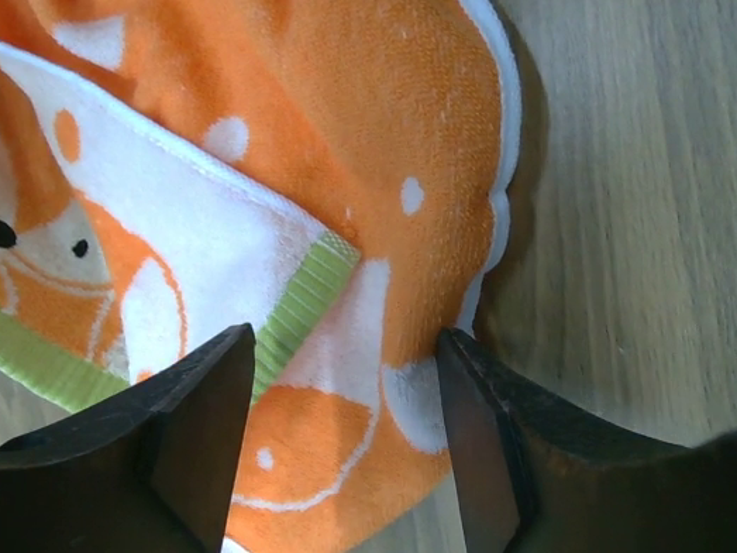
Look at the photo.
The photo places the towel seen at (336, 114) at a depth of 5.5 in.
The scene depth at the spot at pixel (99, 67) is 7.0 in.
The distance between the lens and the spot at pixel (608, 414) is 5.9 in.
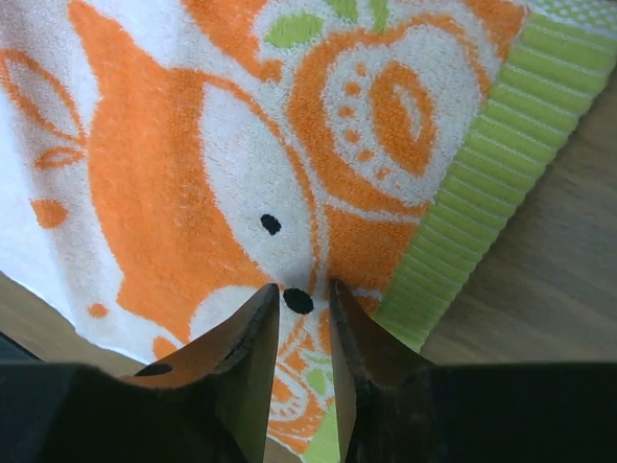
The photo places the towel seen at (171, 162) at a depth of 5.5 in.
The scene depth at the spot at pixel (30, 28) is 5.4 in.
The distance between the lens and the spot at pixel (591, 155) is 3.5 in.
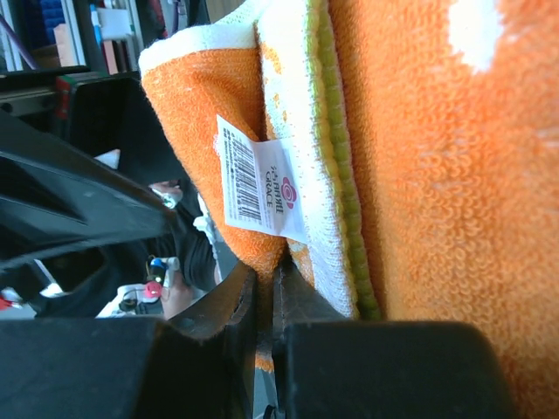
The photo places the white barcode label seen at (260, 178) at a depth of 4.4 in.
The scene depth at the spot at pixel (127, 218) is 5.0 in.
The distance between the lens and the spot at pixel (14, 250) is 5.7 in.
